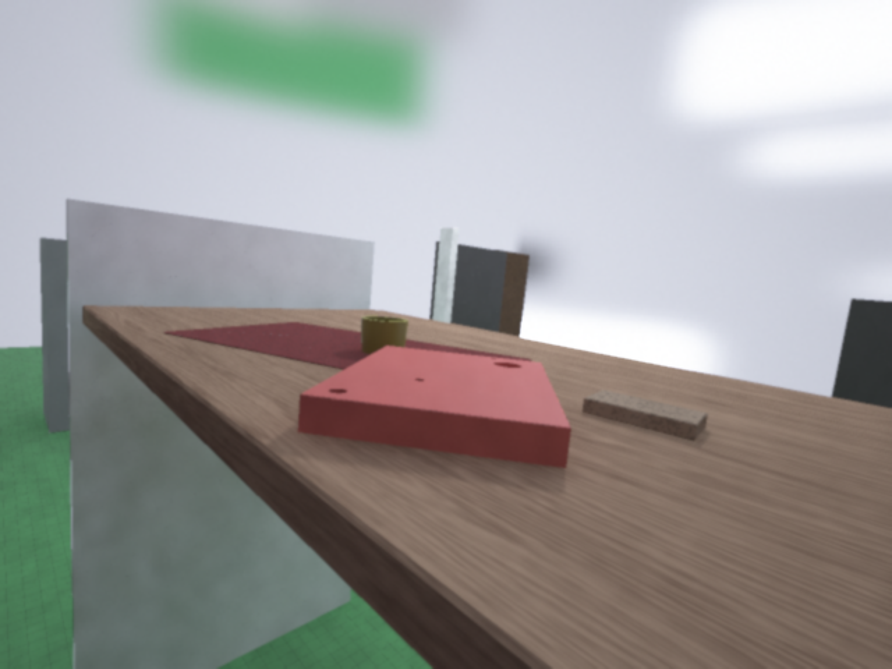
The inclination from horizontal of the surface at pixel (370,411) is 90 deg.
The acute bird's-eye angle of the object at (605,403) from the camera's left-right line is 38 deg.
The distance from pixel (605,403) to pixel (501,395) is 4 inches.
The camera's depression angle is 7 deg.
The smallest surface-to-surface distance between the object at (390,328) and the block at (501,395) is 2 inches.
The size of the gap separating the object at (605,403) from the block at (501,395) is 1 inch.
